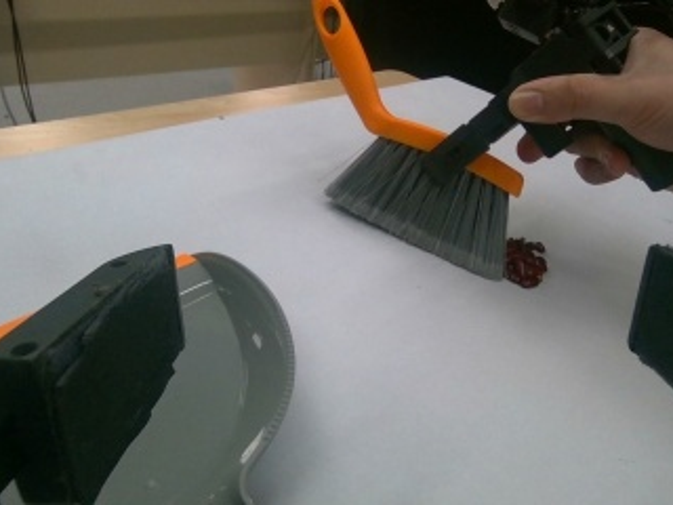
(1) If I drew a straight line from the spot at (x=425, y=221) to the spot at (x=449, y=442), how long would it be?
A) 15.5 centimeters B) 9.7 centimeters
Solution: A
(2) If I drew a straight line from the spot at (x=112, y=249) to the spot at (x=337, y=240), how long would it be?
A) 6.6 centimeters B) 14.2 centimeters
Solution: B
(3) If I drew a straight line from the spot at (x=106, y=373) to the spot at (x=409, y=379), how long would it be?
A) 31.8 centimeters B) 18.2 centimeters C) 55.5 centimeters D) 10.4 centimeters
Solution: B
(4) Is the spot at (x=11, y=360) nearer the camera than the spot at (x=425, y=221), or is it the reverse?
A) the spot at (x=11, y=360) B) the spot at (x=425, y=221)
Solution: A
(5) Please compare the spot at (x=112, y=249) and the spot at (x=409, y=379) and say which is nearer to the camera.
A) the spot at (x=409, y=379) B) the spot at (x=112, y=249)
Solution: A
